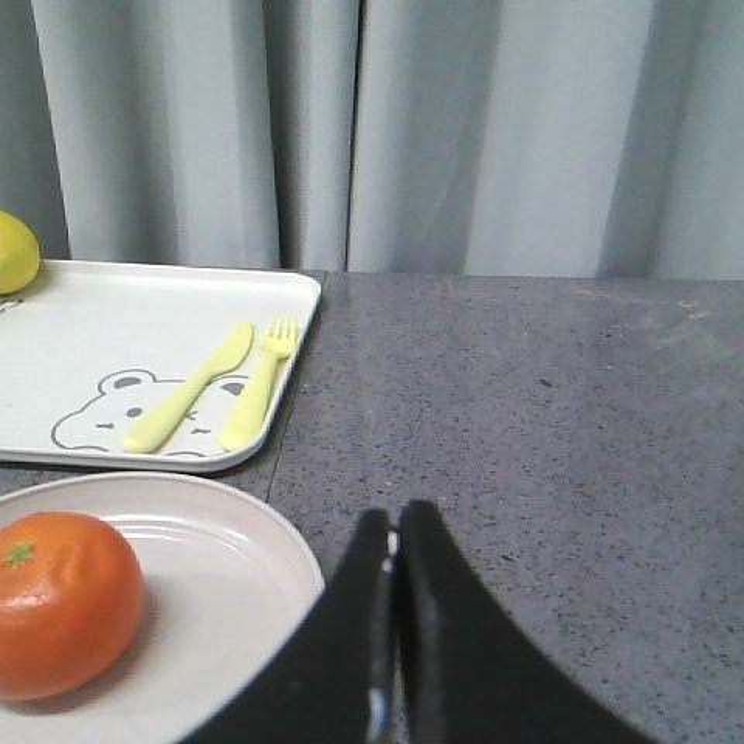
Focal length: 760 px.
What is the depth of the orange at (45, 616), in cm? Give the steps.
True span: about 6.6 cm
Endpoints: (2, 528), (80, 685)
Span in the image = sqrt((80 - 2)^2 + (685 - 528)^2) = 175 px
Distance from the camera = focal length * true span / span in the image = 760 * 6.6 / 175 = 28.7 cm
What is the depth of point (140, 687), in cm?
30.2
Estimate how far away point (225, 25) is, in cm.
59.1
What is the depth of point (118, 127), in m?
0.66
